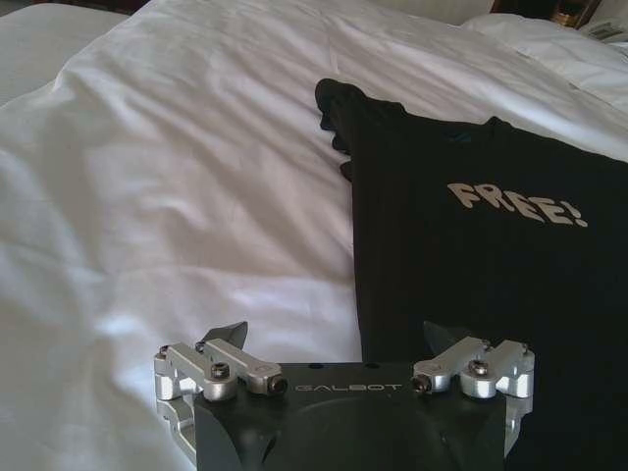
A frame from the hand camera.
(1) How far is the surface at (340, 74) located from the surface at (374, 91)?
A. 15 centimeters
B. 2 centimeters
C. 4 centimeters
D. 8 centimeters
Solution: D.
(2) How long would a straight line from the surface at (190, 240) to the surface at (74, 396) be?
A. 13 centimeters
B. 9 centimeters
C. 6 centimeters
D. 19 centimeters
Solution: A.
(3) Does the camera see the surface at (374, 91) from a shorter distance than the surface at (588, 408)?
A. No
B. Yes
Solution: A.
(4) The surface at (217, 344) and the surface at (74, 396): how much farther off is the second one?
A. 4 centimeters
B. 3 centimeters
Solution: A.
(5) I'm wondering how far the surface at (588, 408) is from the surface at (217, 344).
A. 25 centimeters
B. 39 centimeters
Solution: A.
